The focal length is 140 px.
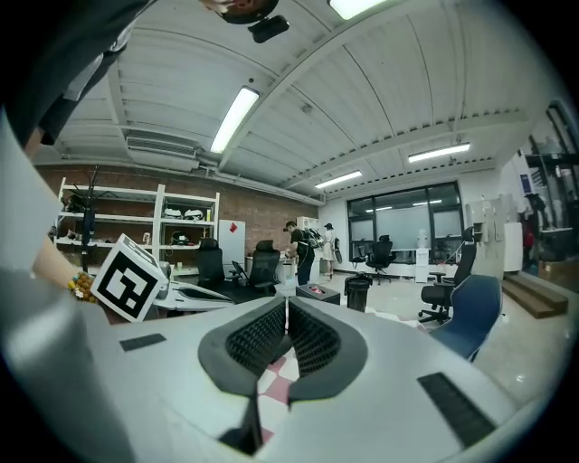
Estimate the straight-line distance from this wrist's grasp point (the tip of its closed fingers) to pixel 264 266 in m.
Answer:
1.872

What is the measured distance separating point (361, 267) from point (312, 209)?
2.758 metres

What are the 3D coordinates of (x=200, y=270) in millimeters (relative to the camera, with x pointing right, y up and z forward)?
(-1365, -629, 1859)

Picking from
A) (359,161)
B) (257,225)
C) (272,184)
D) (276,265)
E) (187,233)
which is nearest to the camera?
(276,265)

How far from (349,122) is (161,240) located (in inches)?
153.37

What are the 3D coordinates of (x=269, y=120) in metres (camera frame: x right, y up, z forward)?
(-0.302, 1.715, 1.786)

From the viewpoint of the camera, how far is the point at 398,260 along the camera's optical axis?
3.433 metres

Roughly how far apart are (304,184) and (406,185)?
325.8cm

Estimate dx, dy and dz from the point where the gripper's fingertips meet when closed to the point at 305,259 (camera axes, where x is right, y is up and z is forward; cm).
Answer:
(30.3, -45.4, 225.5)

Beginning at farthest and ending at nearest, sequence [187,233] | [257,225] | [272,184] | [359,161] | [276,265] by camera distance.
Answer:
[272,184] > [257,225] > [359,161] > [187,233] > [276,265]

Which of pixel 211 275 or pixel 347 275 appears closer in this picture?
pixel 211 275

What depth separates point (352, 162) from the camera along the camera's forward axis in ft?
8.321

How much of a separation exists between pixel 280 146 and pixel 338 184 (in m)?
2.553

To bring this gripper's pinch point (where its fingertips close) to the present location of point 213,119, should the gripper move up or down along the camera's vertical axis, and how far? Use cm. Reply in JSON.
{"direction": "up", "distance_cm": 176.2}

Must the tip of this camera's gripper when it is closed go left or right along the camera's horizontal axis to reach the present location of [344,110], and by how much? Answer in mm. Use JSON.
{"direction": "right", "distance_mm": 817}

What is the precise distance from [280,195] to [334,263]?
10.258 feet

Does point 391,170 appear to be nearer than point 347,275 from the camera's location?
Yes

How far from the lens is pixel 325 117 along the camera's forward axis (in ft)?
5.533

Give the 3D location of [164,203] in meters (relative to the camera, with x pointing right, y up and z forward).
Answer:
(-2.343, 0.500, 2.025)

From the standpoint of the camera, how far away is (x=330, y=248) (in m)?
4.248

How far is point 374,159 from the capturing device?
105.35 inches

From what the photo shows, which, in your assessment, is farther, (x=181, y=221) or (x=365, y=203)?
(x=365, y=203)

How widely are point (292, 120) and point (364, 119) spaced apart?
1.132 m

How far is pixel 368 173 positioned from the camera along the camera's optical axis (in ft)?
11.025

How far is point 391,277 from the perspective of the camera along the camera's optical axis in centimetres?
332.8

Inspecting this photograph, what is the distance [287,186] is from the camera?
4.012 meters

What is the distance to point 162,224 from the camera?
2079 millimetres
